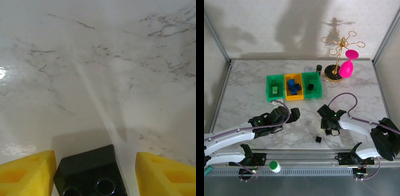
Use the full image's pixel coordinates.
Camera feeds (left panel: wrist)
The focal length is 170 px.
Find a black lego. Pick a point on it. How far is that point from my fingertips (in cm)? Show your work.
Where the fingertips would meet: pixel (96, 160), depth ~ 9.3 cm
Black lego: pixel (87, 168), depth ~ 8.0 cm
Forward = object depth - fingertip depth = 8.0 - 9.3 = -1.3 cm
Right of the fingertips ~ -0.4 cm
Down from the fingertips ~ -0.1 cm
Distance = sqrt(forward**2 + right**2 + down**2) = sqrt((-1.3)**2 + (-0.4)**2 + (-0.1)**2) = 1.4 cm
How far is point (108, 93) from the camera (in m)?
0.092
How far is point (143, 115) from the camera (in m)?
0.093
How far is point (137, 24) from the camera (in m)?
0.085
